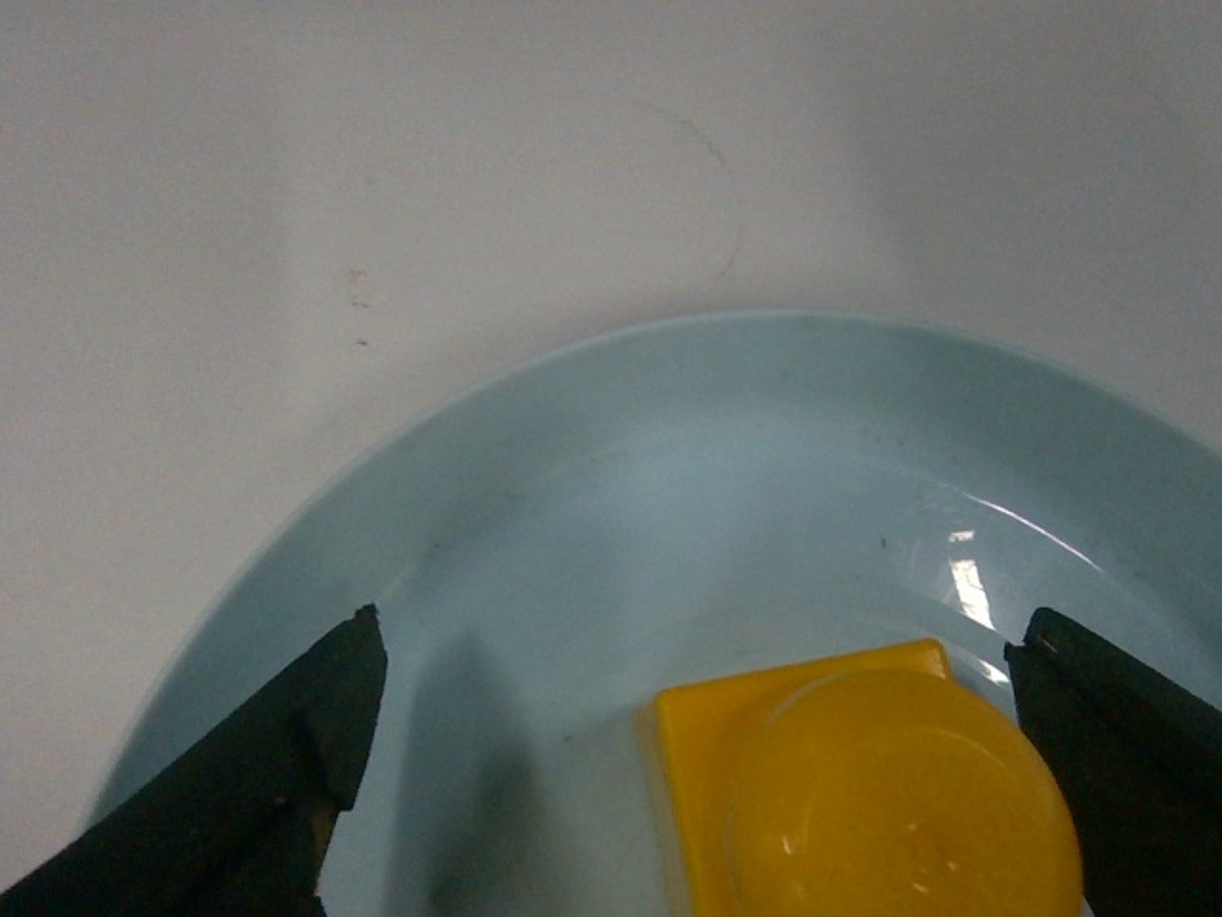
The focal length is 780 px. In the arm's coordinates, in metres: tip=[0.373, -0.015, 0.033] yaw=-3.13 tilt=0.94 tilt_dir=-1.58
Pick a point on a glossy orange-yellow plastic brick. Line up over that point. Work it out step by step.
Glossy orange-yellow plastic brick: at (860, 791)
Where the gripper would land: (683, 669)
Gap right in the image ≈ 0.012 m
Gap up in the image ≈ -0.018 m
Image right, in the arm's axes = (cos(yaw), sin(yaw)) = (cos(-3.13), sin(-3.13)) = (-1.000, -0.012)
Image up, in the arm's axes = (-sin(yaw), cos(yaw)) = (0.012, -1.000)
Move = gap right · image right + gap up · image up = 0.012 · (-1.000, -0.012) + (-0.018) · (0.012, -1.000) = (-0.012, 0.018) m
Target = tip + move = (0.373, -0.015) + (-0.012, 0.018) = (0.361, 0.003) m
Length of the move = √((-0.012)² + 0.018²) = 0.022 m
Lined up to begin with (within 0.02 m)? 0.022 ≥ 0.02, so no
